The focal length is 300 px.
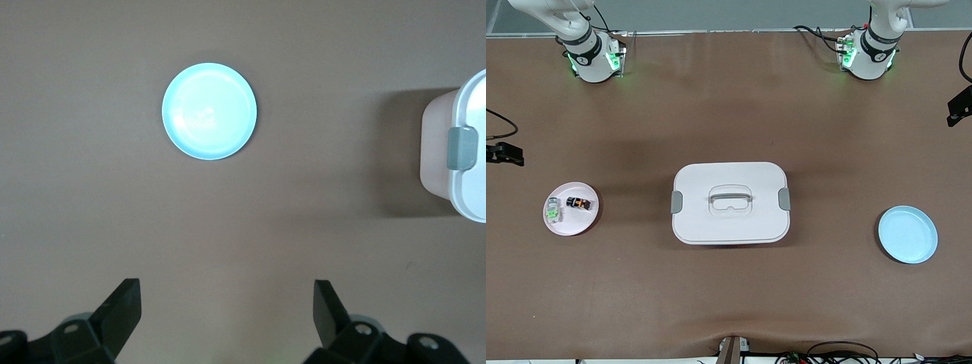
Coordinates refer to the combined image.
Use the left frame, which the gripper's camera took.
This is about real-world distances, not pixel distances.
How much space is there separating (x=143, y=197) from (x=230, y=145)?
0.698 feet

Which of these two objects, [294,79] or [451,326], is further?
[451,326]

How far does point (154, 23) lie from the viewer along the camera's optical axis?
56.6cm

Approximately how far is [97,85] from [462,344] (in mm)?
959

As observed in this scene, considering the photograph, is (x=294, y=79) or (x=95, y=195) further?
(x=95, y=195)

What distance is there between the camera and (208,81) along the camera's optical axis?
1.880 ft

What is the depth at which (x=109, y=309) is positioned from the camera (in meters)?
0.120

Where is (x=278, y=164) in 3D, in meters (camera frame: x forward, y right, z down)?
(0.602, 0.067, -0.043)

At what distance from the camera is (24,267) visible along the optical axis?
0.643 metres

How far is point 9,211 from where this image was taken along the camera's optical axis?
625mm

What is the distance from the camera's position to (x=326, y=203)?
0.612m

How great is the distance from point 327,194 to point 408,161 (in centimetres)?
17.7

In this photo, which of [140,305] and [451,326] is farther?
[451,326]

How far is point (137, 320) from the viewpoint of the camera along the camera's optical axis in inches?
5.89

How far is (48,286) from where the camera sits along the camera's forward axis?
649mm

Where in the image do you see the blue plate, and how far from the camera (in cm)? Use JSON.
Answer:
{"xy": [210, 111], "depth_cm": 58.3}

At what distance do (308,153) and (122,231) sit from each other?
16.67 inches

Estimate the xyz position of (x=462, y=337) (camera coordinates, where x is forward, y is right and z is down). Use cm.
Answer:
(64.9, 48.2, 33.9)
